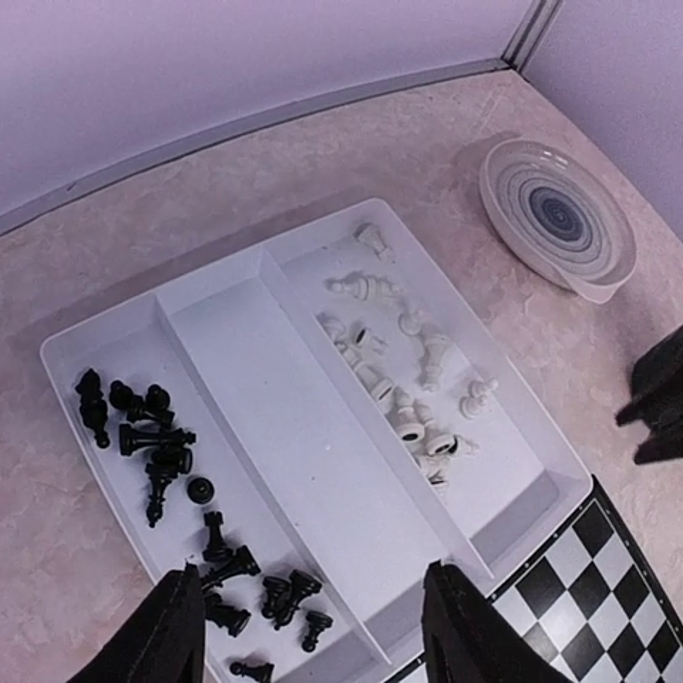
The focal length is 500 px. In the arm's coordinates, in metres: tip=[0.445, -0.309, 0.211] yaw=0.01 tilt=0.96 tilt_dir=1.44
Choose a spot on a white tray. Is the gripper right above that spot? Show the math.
White tray: at (322, 490)
Going straight down, the gripper lands at: (248, 590)
Error right in the image ≈ 0.045 m
Error up in the image ≈ 0.063 m
Image right, in the arm's axes = (cos(yaw), sin(yaw)) = (cos(0.01), sin(0.01)) = (1.000, 0.010)
Image up, in the arm's axes = (-sin(yaw), cos(yaw)) = (-0.010, 1.000)
Move = error right × image right + error up × image up = 0.045 × (1.000, 0.010) + 0.063 × (-0.010, 1.000) = (0.044, 0.063) m
Target = tip + move = (0.445, -0.309) + (0.044, 0.063) = (0.489, -0.246) m
Length of the move = √(0.044² + 0.063²) = 0.077 m
Lined up (within 0.02 m)? 0.077 ≥ 0.02, so no
